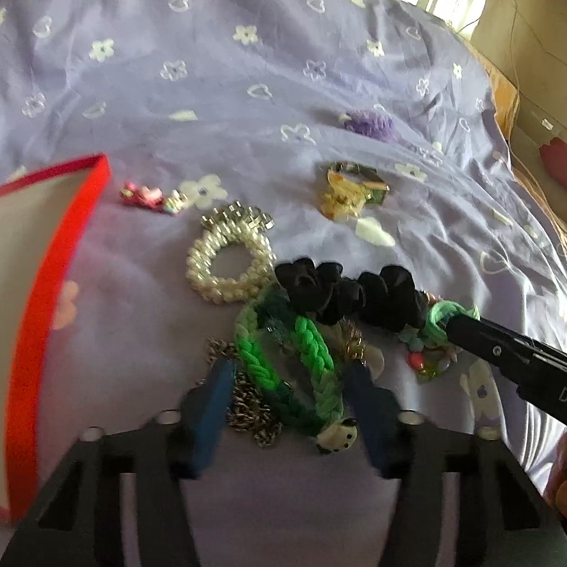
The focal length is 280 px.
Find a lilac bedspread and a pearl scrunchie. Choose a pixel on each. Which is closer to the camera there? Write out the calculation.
Lilac bedspread: at (193, 92), depth: about 30.4 cm
Pearl scrunchie: at (228, 229), depth: about 18.0 cm
Compare the depths: 18.0 < 30.4
Closer to the camera: pearl scrunchie
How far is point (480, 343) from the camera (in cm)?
12.4
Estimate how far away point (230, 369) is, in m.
0.107
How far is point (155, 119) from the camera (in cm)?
25.5
